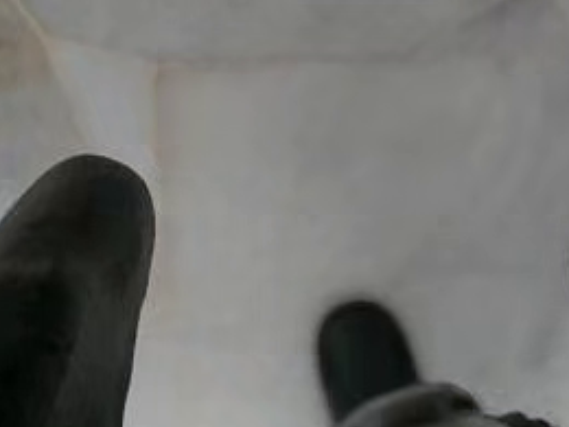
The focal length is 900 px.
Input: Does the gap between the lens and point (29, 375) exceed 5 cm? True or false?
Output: true
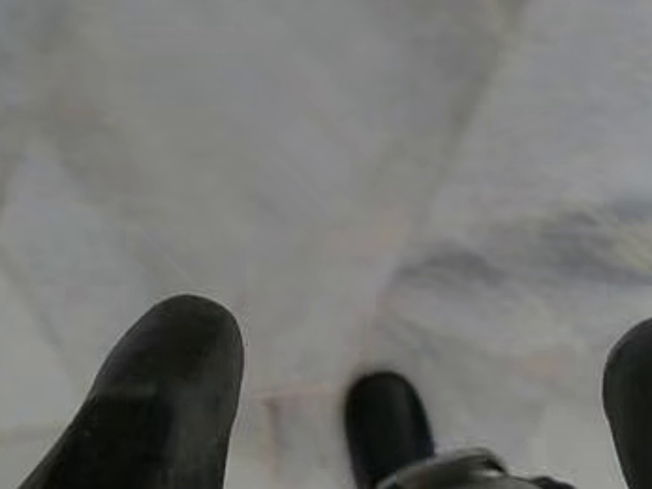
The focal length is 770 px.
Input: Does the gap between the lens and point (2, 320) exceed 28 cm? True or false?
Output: true
